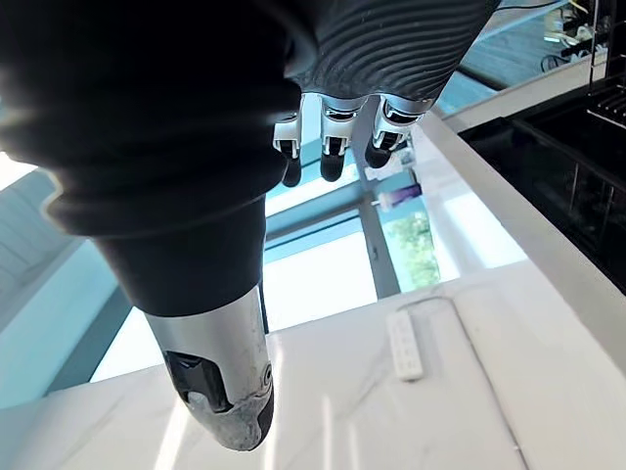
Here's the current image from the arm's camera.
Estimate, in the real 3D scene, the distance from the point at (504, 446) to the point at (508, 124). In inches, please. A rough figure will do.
Just about 25 inches.
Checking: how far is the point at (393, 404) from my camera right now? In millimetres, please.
It's roughly 752 millimetres from the lens.
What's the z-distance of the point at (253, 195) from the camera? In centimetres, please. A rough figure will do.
The point at (253, 195) sits about 6 centimetres away.
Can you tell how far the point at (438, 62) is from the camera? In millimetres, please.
96 millimetres, roughly.
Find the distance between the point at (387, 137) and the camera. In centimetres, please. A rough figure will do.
The point at (387, 137) sits about 17 centimetres away.
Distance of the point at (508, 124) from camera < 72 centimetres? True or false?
true
